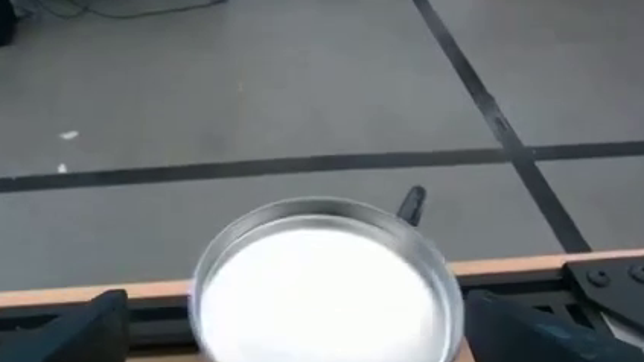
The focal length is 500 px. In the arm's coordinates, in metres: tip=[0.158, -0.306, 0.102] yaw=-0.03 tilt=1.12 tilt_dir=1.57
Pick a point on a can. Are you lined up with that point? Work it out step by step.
Can: pixel (325, 326)
Spot straight below the gripper: (305, 347)
Offset right in the picture ~ 0.006 m
Offset up in the picture ~ 0.006 m
Picture right, in the arm's axes = (cos(yaw), sin(yaw)) = (cos(-0.03), sin(-0.03)) = (1.000, -0.030)
Picture up, in the arm's axes = (-sin(yaw), cos(yaw)) = (0.030, 1.000)
Move = offset right * picture right + offset up * picture up = 0.006 * (1.000, -0.030) + 0.006 * (0.030, 1.000) = (0.006, 0.006) m
New position = tip + move = (0.158, -0.306) + (0.006, 0.006) = (0.164, -0.300) m
Distance to move = sqrt(0.006**2 + 0.006**2) = 0.008 m
Lined up (within 0.02 m)? 0.008 < 0.02, so yes
